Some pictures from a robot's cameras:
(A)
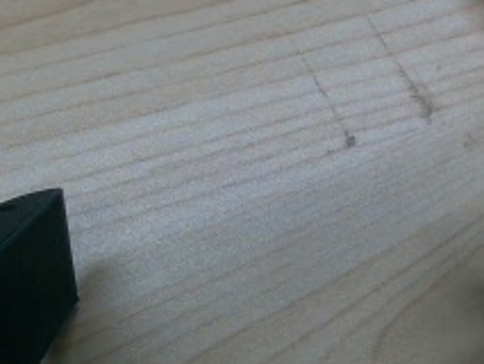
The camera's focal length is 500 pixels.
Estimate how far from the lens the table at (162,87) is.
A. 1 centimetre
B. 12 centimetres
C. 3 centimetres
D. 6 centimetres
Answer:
B
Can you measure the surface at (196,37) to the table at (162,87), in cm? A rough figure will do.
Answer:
2 centimetres
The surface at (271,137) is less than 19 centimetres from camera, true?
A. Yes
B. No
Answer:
A
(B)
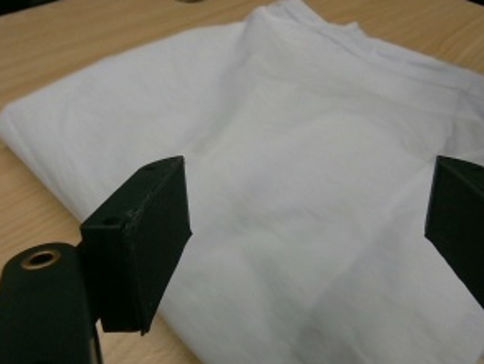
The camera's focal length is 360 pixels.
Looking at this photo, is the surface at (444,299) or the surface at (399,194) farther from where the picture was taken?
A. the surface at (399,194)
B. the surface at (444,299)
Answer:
A
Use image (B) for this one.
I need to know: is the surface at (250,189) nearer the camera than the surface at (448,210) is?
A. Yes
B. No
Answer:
B
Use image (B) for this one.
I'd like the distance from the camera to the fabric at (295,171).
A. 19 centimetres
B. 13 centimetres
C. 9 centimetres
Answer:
A
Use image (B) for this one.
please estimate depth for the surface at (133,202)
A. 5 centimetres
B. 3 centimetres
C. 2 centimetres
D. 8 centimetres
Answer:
D
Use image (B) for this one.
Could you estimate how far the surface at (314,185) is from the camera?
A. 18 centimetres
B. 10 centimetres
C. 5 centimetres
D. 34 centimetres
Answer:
A
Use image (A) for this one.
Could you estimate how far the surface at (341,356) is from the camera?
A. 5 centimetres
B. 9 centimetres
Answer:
B
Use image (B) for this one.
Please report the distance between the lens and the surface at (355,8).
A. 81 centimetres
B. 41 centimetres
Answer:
B
